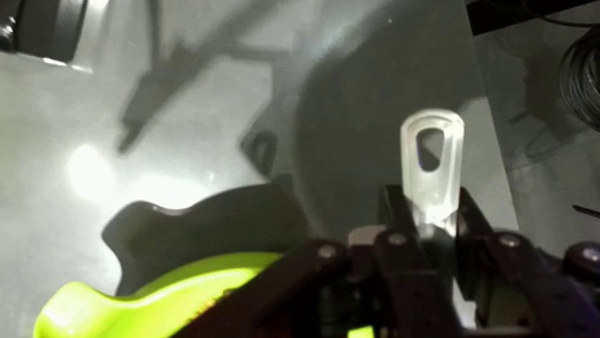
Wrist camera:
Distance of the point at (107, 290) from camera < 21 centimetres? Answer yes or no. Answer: No
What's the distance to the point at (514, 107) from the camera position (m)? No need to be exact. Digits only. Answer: 1.29
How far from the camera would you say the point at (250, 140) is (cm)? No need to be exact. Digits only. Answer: 31
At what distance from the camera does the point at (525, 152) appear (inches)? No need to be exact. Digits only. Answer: 52
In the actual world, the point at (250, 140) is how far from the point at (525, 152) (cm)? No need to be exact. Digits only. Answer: 119
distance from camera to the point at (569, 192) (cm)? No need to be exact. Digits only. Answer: 134
